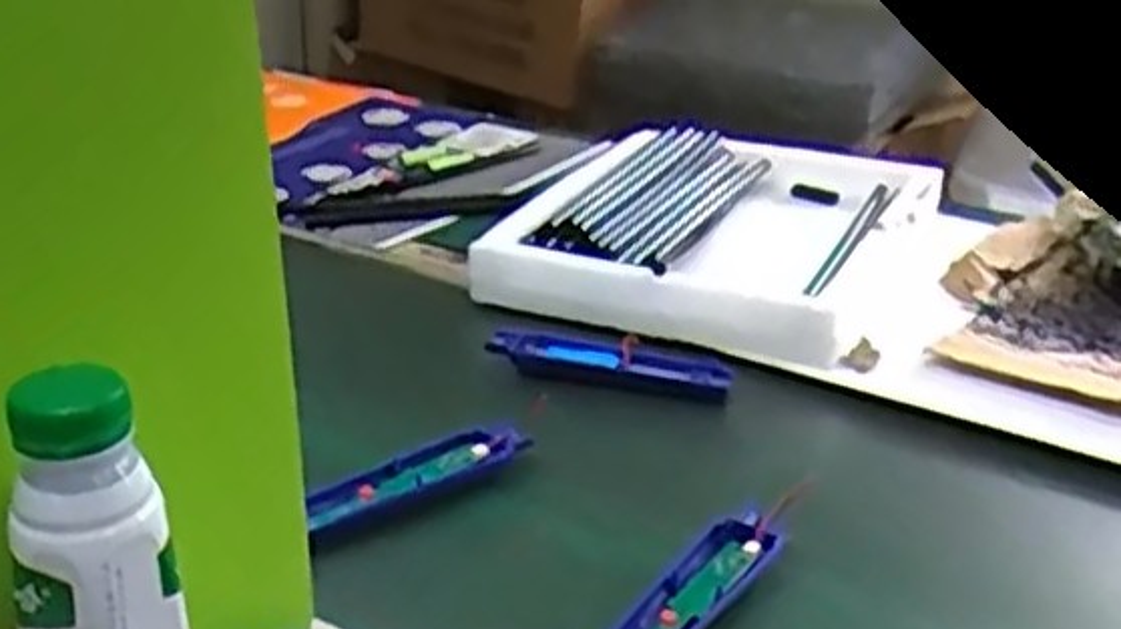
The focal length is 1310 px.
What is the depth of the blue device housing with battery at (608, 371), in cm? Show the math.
Edges: (484, 346), (731, 382)
Actual size ≈ 17.7 cm
Size in pixels = sqrt((731 - 484)^2 + (382 - 346)^2) = 250 px
Distance from the camera = focal length * actual size / size in pixels = 1310 * 17.7 / 250 = 92.7 cm
